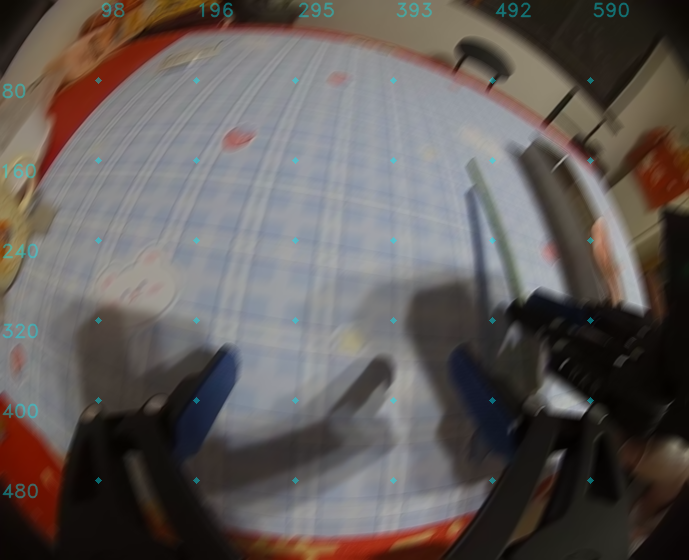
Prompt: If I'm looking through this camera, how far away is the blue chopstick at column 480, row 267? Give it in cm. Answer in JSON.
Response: {"answer_cm": 19.0}

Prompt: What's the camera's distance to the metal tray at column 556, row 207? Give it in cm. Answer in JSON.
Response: {"answer_cm": 24.1}

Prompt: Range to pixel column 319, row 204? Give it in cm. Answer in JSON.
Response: {"answer_cm": 17.6}

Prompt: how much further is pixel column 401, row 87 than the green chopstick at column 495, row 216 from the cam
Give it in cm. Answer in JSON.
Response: {"answer_cm": 6.5}

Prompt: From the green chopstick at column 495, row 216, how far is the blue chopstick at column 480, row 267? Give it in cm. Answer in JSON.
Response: {"answer_cm": 6.6}

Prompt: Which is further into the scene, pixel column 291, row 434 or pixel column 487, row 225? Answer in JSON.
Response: {"answer": "pixel column 487, row 225"}

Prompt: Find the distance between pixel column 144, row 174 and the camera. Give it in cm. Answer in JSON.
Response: {"answer_cm": 15.4}

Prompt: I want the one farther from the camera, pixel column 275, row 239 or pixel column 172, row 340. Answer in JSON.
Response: {"answer": "pixel column 275, row 239"}

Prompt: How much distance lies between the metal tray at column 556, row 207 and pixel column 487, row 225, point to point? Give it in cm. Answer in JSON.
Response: {"answer_cm": 14.0}

